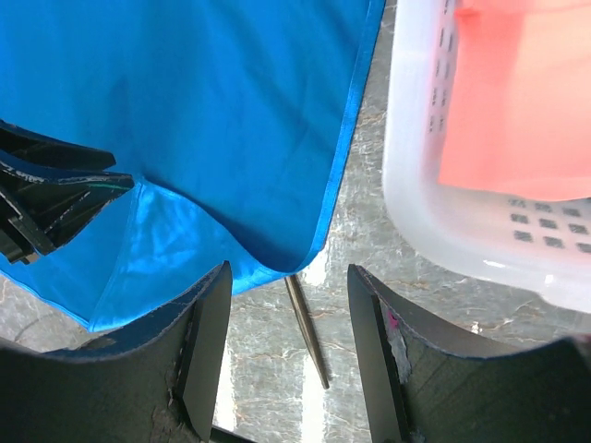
<question>I need to know whether the basket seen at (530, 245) is less than 5 centimetres from the hand's fingertips.</question>
<answer>no</answer>
